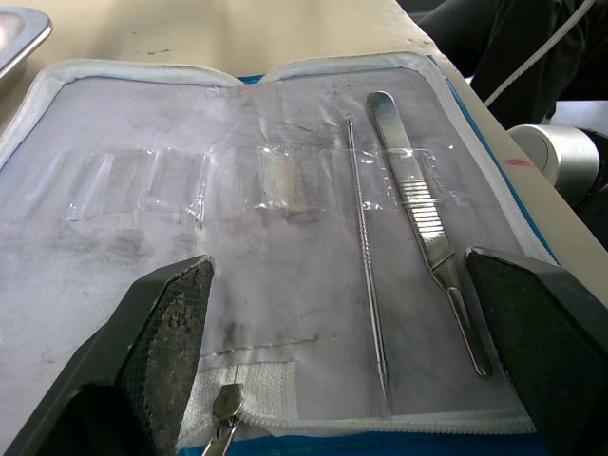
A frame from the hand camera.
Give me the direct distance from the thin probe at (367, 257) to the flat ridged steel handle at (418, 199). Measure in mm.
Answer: About 28 mm.
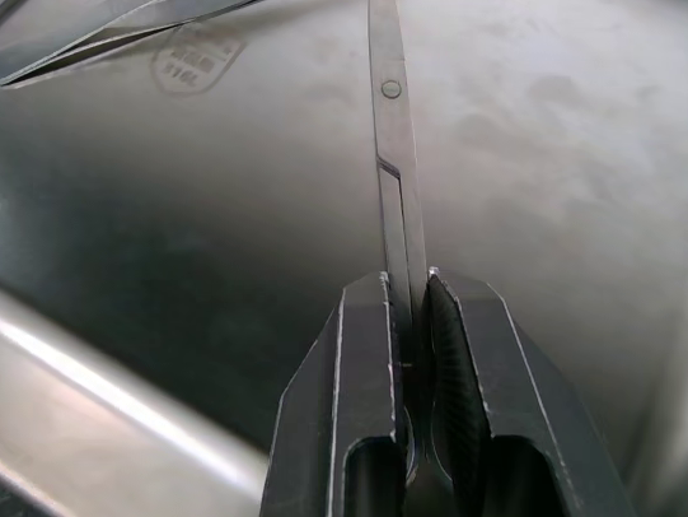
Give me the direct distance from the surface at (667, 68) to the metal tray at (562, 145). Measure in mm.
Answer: About 44 mm.
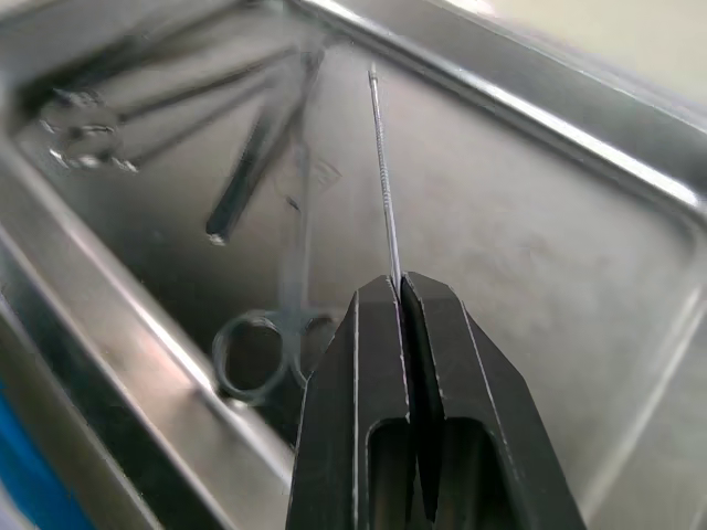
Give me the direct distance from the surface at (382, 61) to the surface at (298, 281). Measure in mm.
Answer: About 124 mm.
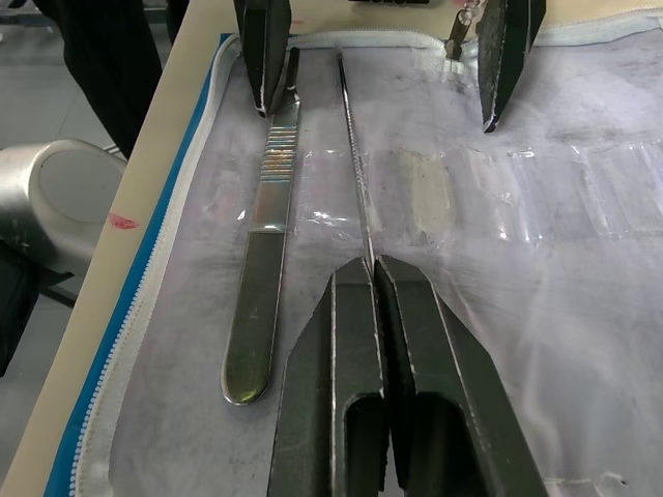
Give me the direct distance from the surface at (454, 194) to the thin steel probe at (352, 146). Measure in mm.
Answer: About 34 mm.
